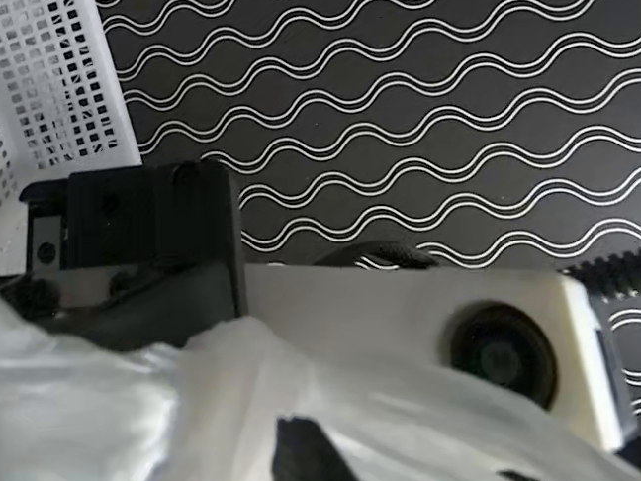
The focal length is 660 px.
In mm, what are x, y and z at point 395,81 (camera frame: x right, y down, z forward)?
(72, -150, 684)

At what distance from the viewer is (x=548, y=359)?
0.158 meters

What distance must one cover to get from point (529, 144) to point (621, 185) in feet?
0.271

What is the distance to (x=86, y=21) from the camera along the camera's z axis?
0.512 meters

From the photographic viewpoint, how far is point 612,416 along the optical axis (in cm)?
16.6

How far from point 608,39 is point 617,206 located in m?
0.144

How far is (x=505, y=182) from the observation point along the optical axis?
70.6 cm

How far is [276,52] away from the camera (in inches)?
26.90

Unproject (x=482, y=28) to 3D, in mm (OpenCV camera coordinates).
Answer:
(150, -193, 666)

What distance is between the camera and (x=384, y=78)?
26.94 inches

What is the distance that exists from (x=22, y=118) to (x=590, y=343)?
0.513m

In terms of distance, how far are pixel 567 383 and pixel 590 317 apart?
1.8 centimetres

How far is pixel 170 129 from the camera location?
2.345 ft

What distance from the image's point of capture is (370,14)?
0.668 metres

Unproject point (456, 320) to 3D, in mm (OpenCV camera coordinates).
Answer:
(27, 14, 162)

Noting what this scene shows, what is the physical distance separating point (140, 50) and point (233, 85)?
111mm

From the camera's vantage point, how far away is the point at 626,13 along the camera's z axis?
65.6cm
